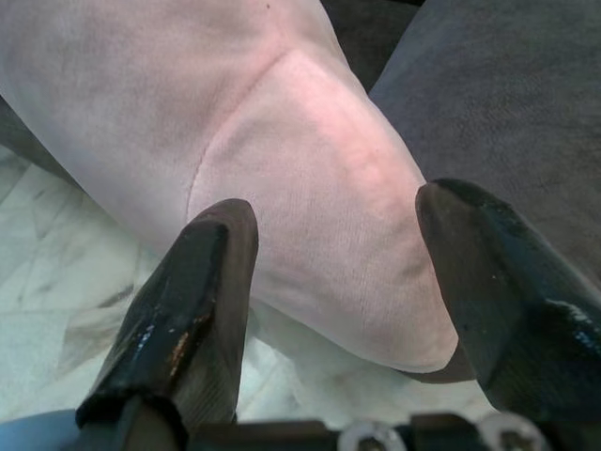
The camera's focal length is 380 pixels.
Tell me how far into the scene the point at 251,254 sits, measured from the camera.
A) 0.143 m
B) 0.091 m
=> B) 0.091 m
What depth does the camera see the point at 385,190 at?
A) 0.026 m
B) 0.120 m
C) 0.055 m
=> B) 0.120 m
Along the viewing direction, how far away is the point at 379,342?
A) 0.125 m
B) 0.235 m
=> A) 0.125 m
Am I right that the point at 165,69 is closer to the camera than the point at 135,185, or not?
A) No
B) Yes
=> B) Yes
